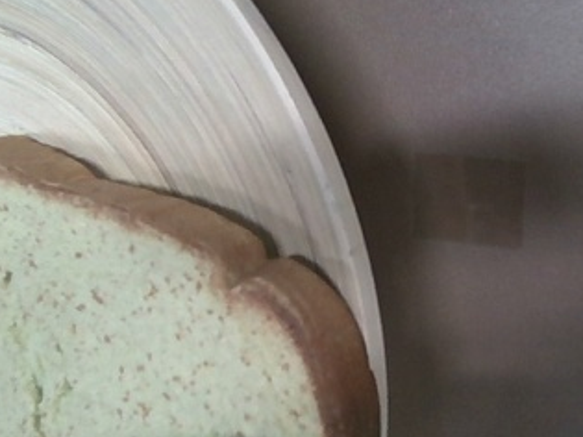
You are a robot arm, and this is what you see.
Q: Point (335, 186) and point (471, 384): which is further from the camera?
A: point (471, 384)
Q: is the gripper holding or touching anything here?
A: nothing that can be seen
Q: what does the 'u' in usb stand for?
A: universal
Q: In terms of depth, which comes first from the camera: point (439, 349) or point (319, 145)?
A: point (319, 145)
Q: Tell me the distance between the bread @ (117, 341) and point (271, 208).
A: approx. 0.054 metres
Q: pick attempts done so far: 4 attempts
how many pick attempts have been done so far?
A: 4 pick attempts have been done so far.
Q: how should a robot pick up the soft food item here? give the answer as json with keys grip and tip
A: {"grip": "gentle", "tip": "hold it lightly by the crust so it doesn't squash or tear"}
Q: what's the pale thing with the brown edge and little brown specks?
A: a slice of bread
